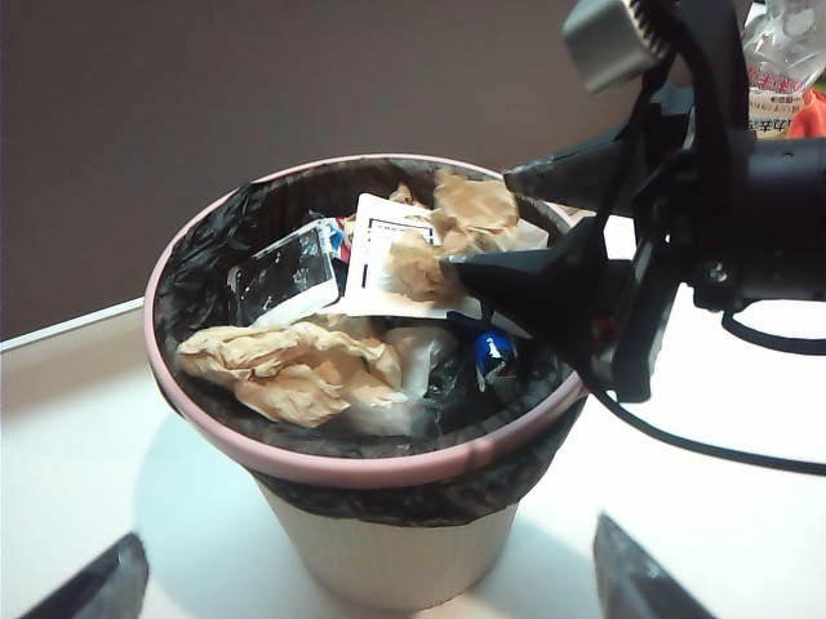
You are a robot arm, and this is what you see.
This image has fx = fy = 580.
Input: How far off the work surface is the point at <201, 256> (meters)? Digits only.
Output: 0.263
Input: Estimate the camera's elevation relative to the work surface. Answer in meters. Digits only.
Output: 0.474
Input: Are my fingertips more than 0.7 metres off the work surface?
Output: No
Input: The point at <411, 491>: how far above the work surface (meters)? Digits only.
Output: 0.251
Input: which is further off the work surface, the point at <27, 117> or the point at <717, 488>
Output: point at <27, 117>
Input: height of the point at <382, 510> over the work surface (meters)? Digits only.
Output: 0.244
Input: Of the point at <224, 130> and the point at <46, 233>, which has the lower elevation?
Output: point at <46, 233>
